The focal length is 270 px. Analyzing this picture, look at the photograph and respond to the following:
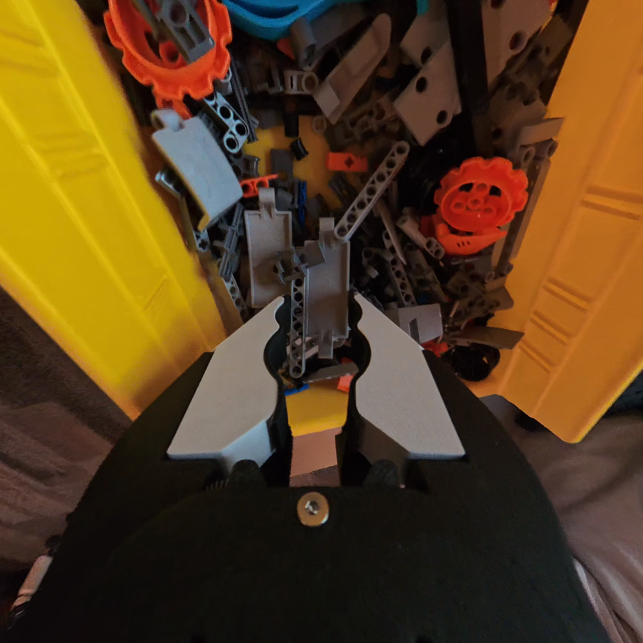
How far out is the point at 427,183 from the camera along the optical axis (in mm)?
132

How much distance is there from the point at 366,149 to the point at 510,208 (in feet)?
0.244

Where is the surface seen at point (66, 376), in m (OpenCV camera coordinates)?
(-1.007, 0.219, 1.064)

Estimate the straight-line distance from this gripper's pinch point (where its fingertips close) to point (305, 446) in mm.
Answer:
224

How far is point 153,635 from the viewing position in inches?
1.47

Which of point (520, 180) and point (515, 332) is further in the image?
point (515, 332)

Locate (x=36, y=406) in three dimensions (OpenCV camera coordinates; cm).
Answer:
(-118.8, 35.4, 112.6)

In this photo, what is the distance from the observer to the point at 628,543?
248 millimetres

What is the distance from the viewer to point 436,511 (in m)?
0.050

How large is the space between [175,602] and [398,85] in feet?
0.589

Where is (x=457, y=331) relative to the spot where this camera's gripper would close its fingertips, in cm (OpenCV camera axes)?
(8.8, 2.0, 2.1)

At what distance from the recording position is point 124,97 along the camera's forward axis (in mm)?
103

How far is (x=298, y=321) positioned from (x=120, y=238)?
0.082 metres

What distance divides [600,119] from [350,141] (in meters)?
0.104

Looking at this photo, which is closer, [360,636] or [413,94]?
[360,636]

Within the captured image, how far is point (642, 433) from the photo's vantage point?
30.8cm

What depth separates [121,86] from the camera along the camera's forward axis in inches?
4.01

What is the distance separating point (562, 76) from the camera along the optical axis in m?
0.120

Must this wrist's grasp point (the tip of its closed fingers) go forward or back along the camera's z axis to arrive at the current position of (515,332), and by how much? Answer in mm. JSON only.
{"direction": "forward", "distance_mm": 25}

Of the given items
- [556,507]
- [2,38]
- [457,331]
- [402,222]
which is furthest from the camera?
[556,507]

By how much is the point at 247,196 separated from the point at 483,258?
0.134 meters

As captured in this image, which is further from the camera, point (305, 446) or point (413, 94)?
point (305, 446)

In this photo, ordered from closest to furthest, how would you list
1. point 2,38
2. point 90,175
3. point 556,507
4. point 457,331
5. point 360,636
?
point 360,636, point 2,38, point 90,175, point 457,331, point 556,507

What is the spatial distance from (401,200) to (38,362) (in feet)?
4.639

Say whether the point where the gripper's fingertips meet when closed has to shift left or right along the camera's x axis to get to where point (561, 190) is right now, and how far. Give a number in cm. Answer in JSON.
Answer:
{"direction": "right", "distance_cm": 11.9}

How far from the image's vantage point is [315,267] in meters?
0.139

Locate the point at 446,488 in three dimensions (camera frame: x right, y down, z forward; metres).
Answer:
(0.026, 0.035, 0.057)
